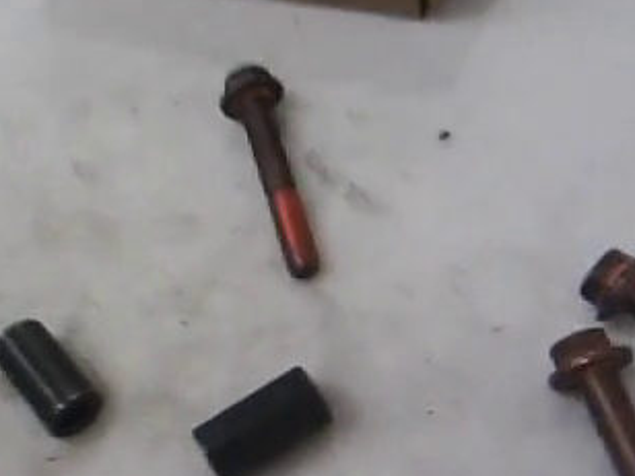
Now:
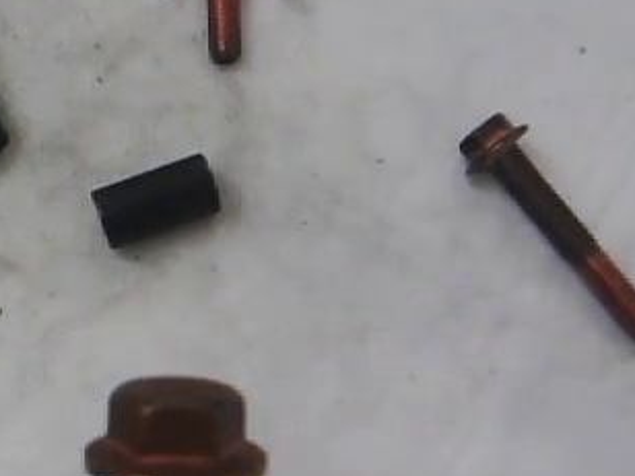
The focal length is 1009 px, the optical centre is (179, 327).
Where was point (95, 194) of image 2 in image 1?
[196, 432]
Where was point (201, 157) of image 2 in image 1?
[299, 370]
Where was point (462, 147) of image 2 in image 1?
[584, 293]
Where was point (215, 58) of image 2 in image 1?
[295, 274]
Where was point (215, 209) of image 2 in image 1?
[326, 420]
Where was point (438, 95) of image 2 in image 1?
[540, 252]
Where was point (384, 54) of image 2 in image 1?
[469, 228]
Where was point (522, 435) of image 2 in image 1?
out of view
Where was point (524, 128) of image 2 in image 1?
out of view
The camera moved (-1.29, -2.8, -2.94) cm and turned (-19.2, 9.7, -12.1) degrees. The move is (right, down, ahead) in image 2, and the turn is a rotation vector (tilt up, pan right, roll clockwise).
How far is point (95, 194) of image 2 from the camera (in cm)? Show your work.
In image 1: (196, 432)
Lens distortion: small
Corrected for the turn = (196, 432) rotated by (19.2, -9.7, 12.1) degrees = (36, 73)
Parallax in y = 73 - 194 = -121 px
Pixels from centre = 73 - 327 = -254 px
Depth = (focal length * move down - pixels from centre * move ahead) / parallax = (1009 * (-2.8) - (-254) * (-2.94)) / (-121) = (-2825.2 - 746.76) / (-121) = -3571.96 / (-121) = 29.5 cm
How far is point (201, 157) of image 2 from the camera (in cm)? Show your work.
In image 1: (299, 370)
Lens distortion: small
Corrected for the turn = (299, 370) rotated by (19.2, -9.7, 12.1) degrees = (153, 33)
Parallax in y = 33 - 157 = -124 px
Pixels from centre = 33 - 327 = -294 px
Depth = (focal length * move down - pixels from centre * move ahead) / parallax = (1009 * (-2.8) - (-294) * (-2.94)) / (-124) = (-2825.2 - 864.36) / (-124) = -3689.56 / (-124) = 29.8 cm
